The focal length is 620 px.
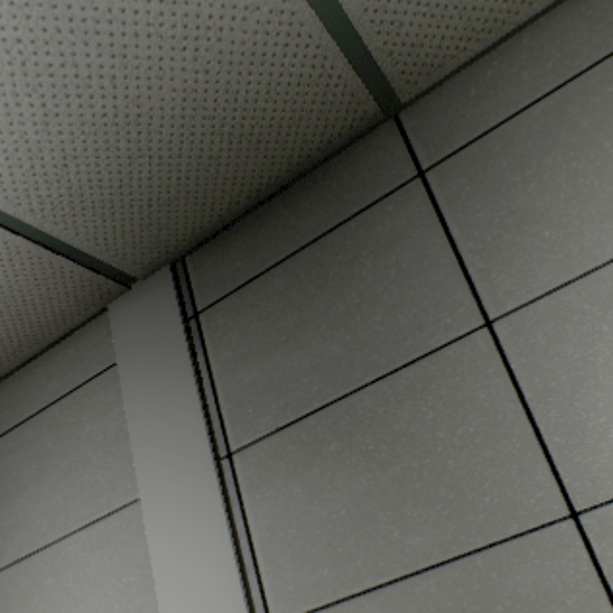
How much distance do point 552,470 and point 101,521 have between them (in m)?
1.40

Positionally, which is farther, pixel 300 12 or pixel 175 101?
pixel 175 101

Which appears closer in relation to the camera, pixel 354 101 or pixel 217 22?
pixel 217 22

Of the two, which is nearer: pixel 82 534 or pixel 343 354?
pixel 343 354

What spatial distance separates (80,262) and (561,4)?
1536 mm

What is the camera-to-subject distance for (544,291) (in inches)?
56.6

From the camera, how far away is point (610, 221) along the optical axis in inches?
55.8

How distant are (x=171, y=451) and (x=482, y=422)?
938 mm

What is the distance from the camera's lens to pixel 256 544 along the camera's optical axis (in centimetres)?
161

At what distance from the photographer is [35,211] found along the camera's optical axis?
1.79m

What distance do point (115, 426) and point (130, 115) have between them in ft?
3.19

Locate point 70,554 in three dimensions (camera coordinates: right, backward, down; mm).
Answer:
(-762, -1958, 809)

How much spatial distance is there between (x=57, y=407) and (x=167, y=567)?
2.66 feet

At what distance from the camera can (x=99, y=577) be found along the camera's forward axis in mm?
1861

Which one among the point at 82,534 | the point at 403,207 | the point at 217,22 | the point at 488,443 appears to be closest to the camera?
the point at 488,443

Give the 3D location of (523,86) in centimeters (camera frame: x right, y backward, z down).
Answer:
(56, -167, -55)

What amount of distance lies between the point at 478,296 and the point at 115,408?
125 cm

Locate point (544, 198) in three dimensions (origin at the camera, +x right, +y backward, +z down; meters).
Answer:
(0.58, -1.52, -0.25)

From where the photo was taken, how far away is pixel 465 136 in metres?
1.71

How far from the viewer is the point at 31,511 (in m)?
2.12

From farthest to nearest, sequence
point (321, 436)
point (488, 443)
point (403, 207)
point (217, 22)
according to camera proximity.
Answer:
1. point (403, 207)
2. point (321, 436)
3. point (217, 22)
4. point (488, 443)

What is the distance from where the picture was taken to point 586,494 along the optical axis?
1229 millimetres

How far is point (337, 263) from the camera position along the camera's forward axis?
1.79 m
